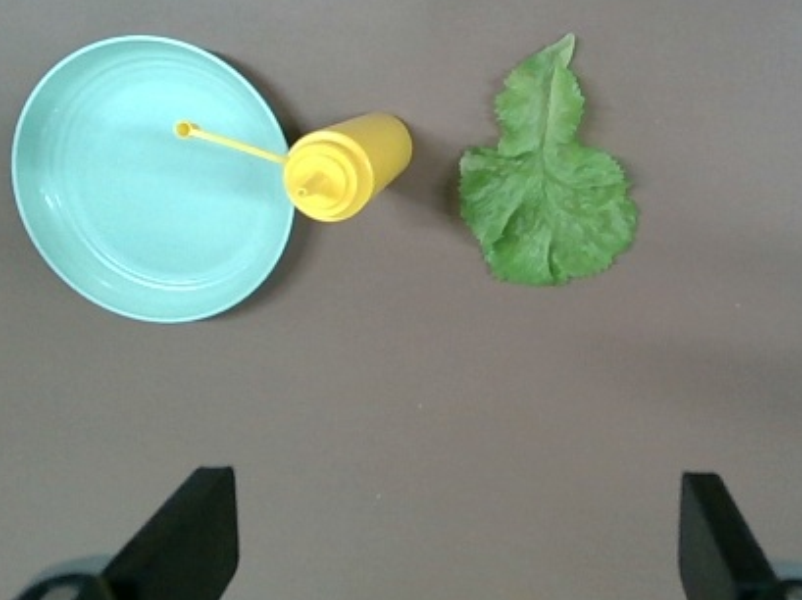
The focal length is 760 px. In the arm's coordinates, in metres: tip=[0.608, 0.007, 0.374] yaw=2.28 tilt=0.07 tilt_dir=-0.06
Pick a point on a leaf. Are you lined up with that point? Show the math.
Leaf: at (550, 181)
Where the gripper would land: (520, 211)
Error right in the picture ~ 0.020 m
Error up in the picture ~ 0.021 m
Picture right, in the arm's axes = (cos(yaw), sin(yaw)) = (cos(2.28), sin(2.28)) = (-0.651, 0.759)
Picture up, in the arm's axes = (-sin(yaw), cos(yaw)) = (-0.759, -0.651)
Move = error right * picture right + error up * picture up = 0.020 * (-0.651, 0.759) + 0.021 * (-0.759, -0.651) = (-0.029, 0.002) m
New position = tip + move = (0.608, 0.007) + (-0.029, 0.002) = (0.579, 0.009) m
Distance to move = sqrt((-0.029)**2 + 0.002**2) = 0.029 m
Lined up (within 0.02 m)? 0.029 >= 0.02, so no
